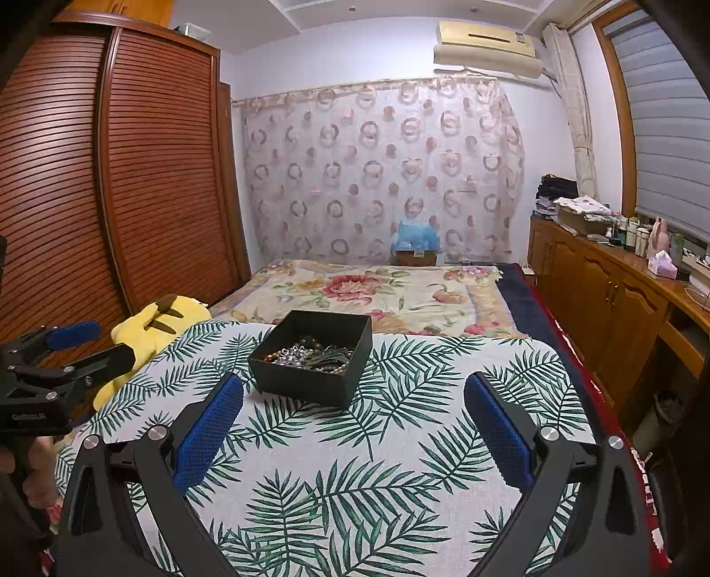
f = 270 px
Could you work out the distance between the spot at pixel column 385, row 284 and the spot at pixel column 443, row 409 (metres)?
About 1.067 m
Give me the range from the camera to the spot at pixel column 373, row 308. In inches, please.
About 44.2 in
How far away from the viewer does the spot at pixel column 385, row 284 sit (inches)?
About 52.5 in
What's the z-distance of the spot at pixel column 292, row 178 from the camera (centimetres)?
About 208.1 cm
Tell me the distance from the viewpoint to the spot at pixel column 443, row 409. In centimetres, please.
About 28.7 cm
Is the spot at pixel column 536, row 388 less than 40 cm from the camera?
Yes
